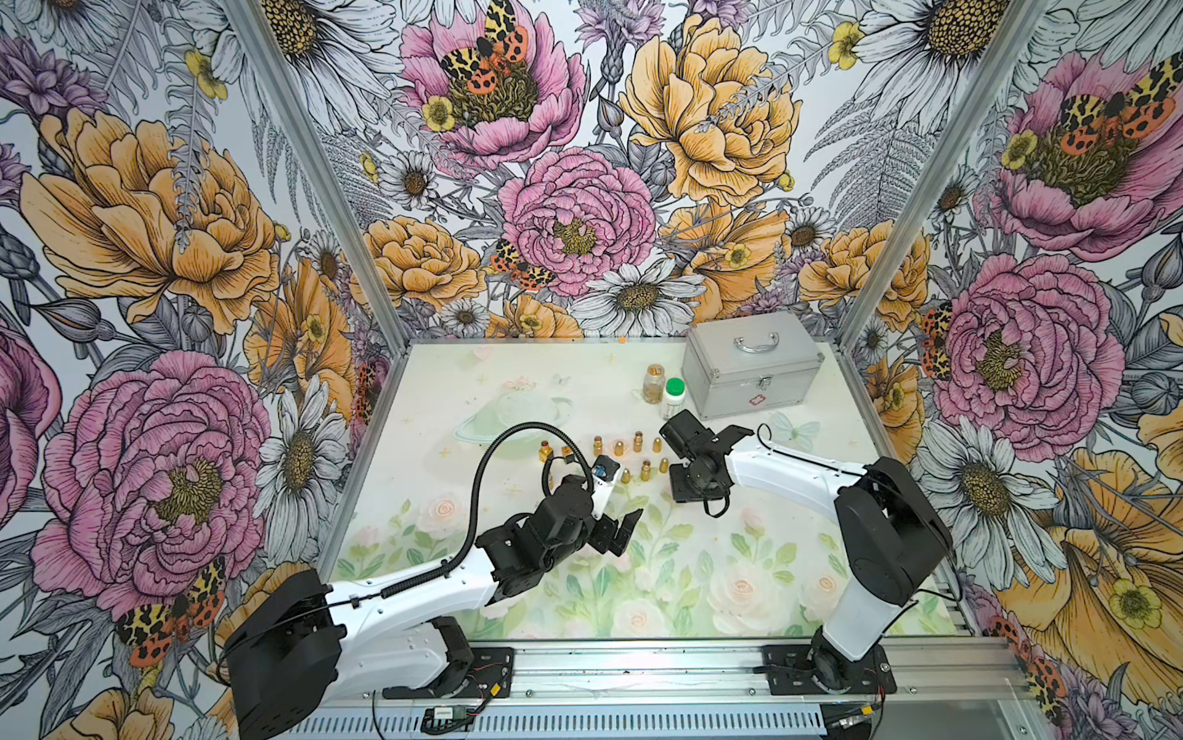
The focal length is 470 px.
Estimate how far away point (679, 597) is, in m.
0.838
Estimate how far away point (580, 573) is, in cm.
86.1
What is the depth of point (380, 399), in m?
1.184
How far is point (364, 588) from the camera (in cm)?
47.5
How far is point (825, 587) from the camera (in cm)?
84.1
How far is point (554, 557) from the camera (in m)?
0.631
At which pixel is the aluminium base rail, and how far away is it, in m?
(575, 694), 0.739 m
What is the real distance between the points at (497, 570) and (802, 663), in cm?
54.0
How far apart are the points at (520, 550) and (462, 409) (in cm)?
56.4
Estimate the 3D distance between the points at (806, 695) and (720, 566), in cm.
22.7
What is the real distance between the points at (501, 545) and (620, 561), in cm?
34.3
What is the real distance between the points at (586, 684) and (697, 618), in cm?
21.3
